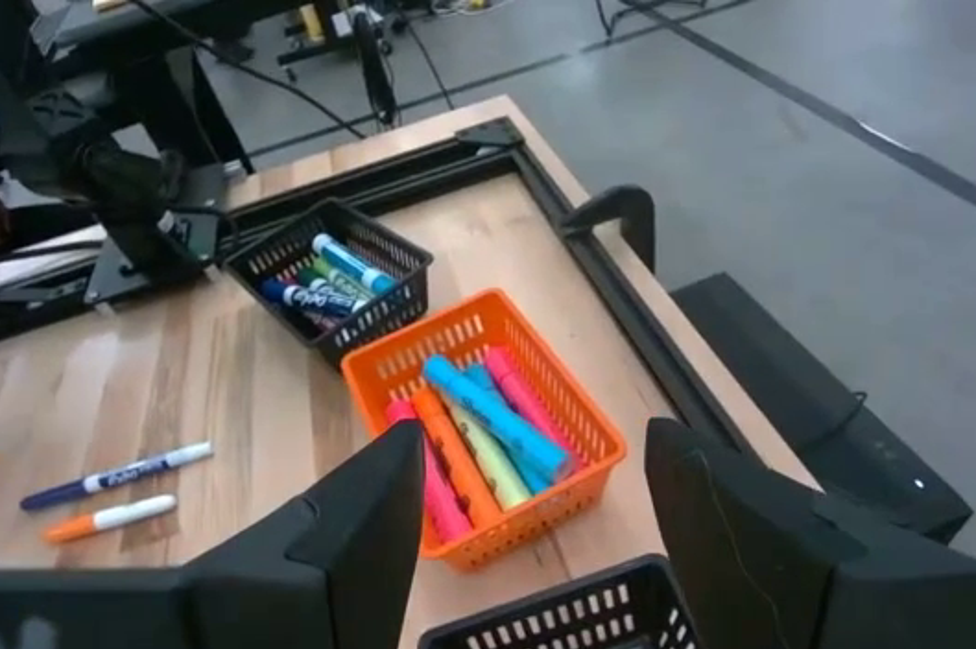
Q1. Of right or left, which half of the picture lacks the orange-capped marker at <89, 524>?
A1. right

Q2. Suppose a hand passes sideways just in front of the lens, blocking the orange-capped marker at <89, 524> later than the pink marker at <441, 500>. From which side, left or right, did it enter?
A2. right

